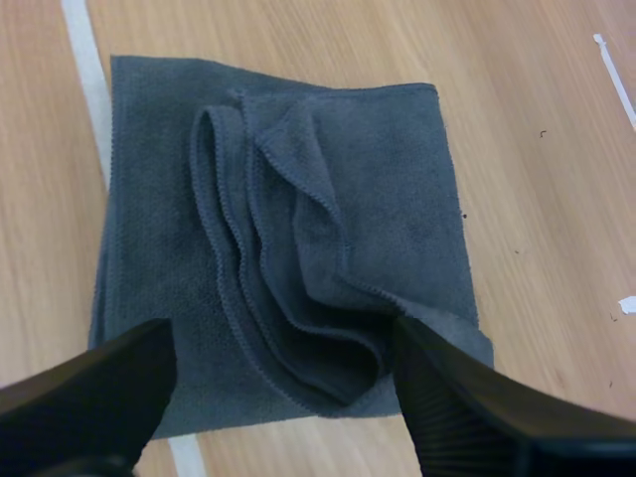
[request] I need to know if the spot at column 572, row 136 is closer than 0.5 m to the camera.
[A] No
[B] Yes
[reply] B
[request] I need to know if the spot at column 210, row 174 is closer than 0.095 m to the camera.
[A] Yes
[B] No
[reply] B
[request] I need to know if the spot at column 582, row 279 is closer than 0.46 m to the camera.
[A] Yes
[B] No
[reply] A
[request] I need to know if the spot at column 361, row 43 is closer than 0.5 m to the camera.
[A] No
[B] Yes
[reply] B
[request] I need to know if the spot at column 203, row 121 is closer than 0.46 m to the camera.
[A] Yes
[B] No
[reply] A
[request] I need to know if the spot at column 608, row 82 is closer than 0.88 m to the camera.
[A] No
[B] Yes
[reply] B
